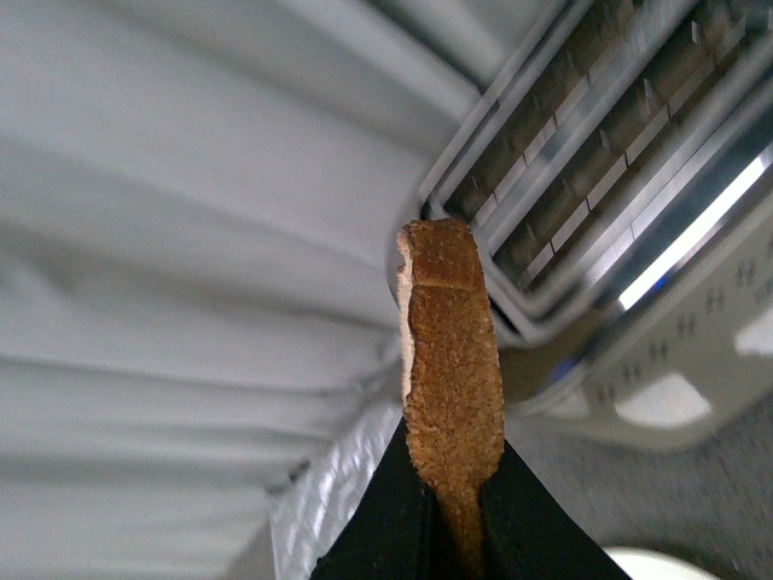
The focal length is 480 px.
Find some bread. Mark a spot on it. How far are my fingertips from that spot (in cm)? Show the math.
Where the fingertips would meet: pixel (424, 403), depth ≈ 10.0 cm
Bread: pixel (452, 381), depth ≈ 7.8 cm
Forward = object depth − fingertip depth = 7.8 − 10.0 = -2.2 cm
Right of the fingertips ≈ 0.3 cm
Down from the fingertips ≈ -0.9 cm
Total distance = √(forward² + right² + down²) = √((-2.2)² + 0.3² + (-0.9)²) = 2.4 cm
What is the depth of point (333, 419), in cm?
52.9
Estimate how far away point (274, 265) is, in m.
0.428
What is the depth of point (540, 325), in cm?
18.3
